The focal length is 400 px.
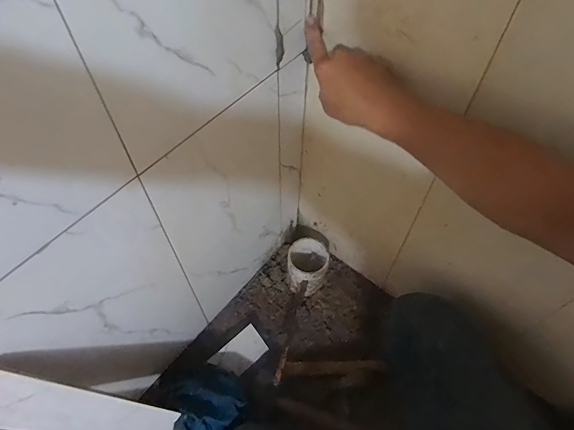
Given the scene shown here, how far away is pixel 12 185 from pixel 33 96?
0.080 meters

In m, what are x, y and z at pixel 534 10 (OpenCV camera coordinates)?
(0.234, -0.194, 0.376)

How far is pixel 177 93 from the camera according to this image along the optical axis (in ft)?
1.405

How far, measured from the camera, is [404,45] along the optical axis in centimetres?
48.5

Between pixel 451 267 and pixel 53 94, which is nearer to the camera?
pixel 53 94

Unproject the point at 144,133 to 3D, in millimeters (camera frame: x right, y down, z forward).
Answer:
(-152, -86, 423)

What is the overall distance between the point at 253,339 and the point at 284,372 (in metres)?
0.095

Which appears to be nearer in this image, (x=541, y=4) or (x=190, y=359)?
(x=541, y=4)

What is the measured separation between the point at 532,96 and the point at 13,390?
64.4cm

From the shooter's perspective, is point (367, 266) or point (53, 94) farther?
point (367, 266)

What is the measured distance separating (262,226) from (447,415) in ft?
1.584

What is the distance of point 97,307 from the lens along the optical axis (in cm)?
51.9

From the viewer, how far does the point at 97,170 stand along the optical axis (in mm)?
401

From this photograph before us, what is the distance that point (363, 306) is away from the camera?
0.934 m

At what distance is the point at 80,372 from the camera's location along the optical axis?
64.4cm

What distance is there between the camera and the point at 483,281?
0.725 metres

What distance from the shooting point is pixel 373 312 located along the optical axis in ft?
3.041

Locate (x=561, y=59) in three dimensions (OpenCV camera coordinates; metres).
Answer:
(0.268, -0.152, 0.387)

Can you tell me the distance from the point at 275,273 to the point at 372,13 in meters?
0.610

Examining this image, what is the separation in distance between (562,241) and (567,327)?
0.390m

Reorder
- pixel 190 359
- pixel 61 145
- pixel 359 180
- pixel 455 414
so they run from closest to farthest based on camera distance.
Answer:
pixel 61 145
pixel 455 414
pixel 359 180
pixel 190 359

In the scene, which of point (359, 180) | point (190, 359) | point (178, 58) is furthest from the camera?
point (190, 359)

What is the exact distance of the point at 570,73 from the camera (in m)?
0.389
